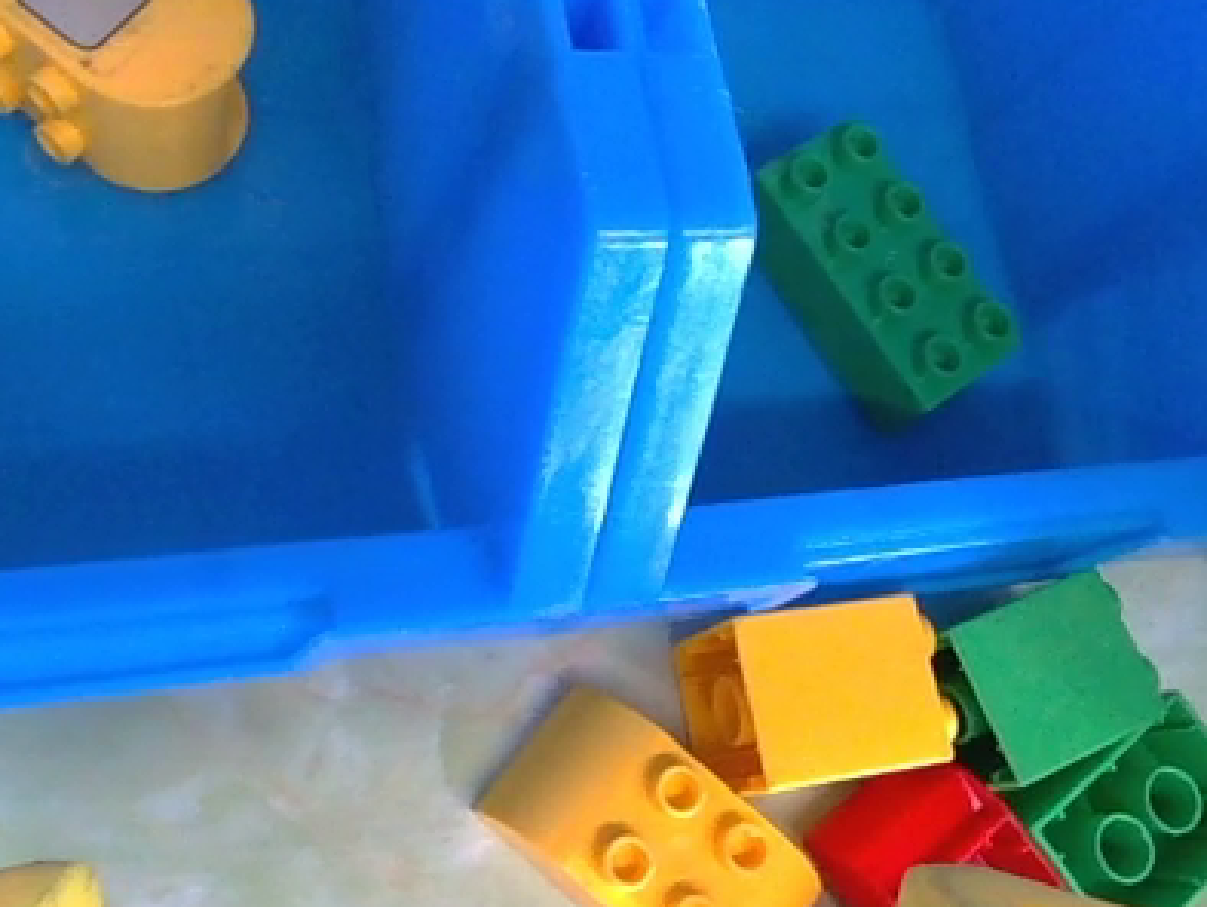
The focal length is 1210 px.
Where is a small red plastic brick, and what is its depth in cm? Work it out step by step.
Pixel: (935, 813)
Edges: (826, 884), (1013, 816)
Size in the image = sqrt((1013 - 826)**2 + (884 - 816)**2) = 199 px
Real size ~ 3.8 cm
Distance = focal length * real size / size in the image = 1210 * 3.8 / 199 = 23.1 cm
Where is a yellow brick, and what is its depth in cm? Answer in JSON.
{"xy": [672, 859], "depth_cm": 21.6}
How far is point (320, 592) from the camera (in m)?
0.18
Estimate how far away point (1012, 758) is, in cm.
22.5
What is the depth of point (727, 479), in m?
0.26
